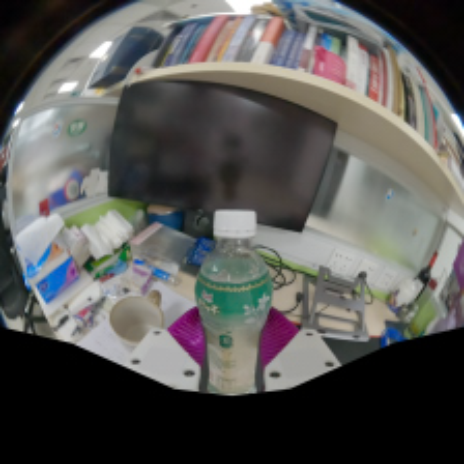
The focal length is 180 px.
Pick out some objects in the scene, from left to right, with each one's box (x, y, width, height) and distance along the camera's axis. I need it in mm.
1. black computer monitor: [110, 81, 226, 151]; 376 mm
2. gray metal laptop stand: [302, 267, 67, 75]; 448 mm

